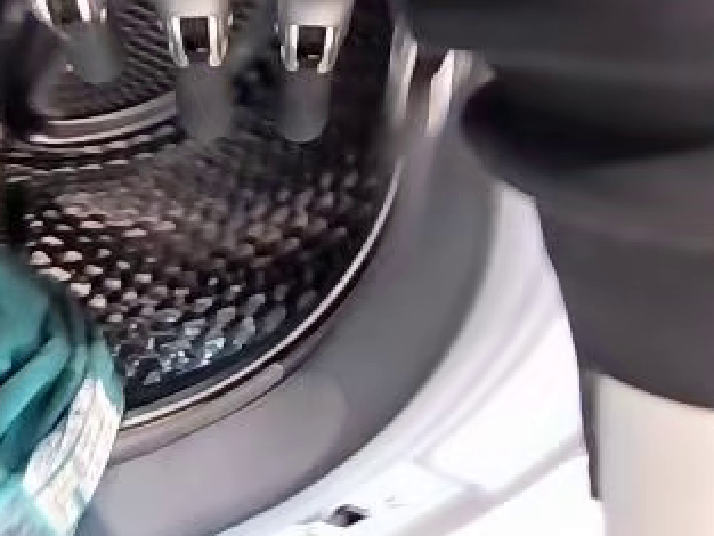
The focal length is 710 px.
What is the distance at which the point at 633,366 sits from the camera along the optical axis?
112 mm

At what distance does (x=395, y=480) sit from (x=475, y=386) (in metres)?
0.055

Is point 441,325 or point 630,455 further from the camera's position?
point 441,325

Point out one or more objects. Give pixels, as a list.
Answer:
- perforated steel drum (201,252)

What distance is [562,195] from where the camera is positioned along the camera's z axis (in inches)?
3.03

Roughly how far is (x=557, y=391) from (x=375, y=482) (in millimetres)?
76

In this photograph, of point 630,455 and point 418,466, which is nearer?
point 630,455

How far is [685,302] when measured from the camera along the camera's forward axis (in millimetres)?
90

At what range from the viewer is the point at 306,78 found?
0.173m

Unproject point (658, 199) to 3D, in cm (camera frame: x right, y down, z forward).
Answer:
(2.9, -0.7, 7.1)

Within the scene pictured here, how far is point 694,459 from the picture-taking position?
0.132m

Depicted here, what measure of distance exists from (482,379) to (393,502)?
2.76 inches

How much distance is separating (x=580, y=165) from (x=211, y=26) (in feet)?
0.350

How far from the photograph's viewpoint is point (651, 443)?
5.27 inches

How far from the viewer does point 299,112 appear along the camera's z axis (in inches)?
7.26

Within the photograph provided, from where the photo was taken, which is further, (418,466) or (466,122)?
(418,466)

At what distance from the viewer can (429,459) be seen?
10.41 inches

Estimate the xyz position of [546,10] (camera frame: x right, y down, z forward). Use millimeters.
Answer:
(17, -23, 65)
